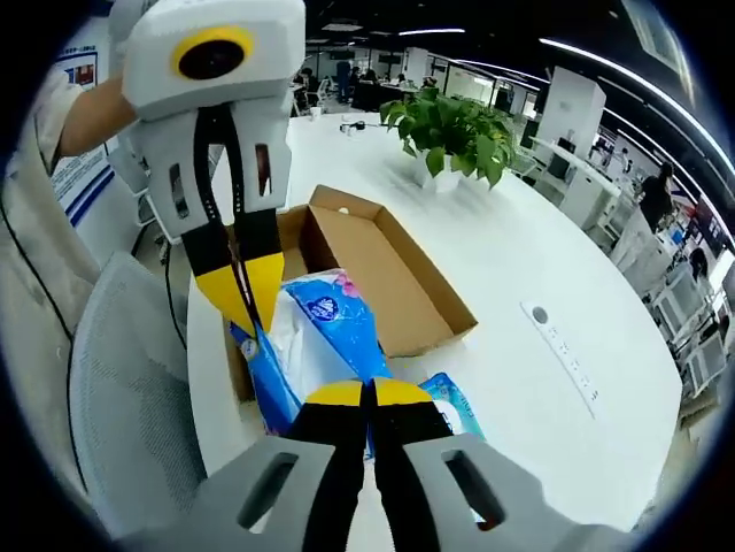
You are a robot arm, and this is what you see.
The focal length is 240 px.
closest to cam between the spot at pixel (325, 324) and the brown shoe box at (396, 282)?
(a) the spot at pixel (325, 324)
(b) the brown shoe box at (396, 282)
a
Is the pack at (454, 405) or the potted plant at (448, 127) the nearer one?
(a) the potted plant
(b) the pack
b
Depth of the spot at pixel (180, 362) from the viewer?
(a) 59.1 cm
(b) 27.9 cm
(c) 13.2 cm
b
Give the depth of the power strip at (569, 351) relative to the camera.
(a) 32.1 cm
(b) 13.0 cm
(c) 20.4 cm
(d) 8.3 cm
a
Less than 10 cm between the lens and the spot at pixel (182, 399)?
(a) No
(b) Yes
a
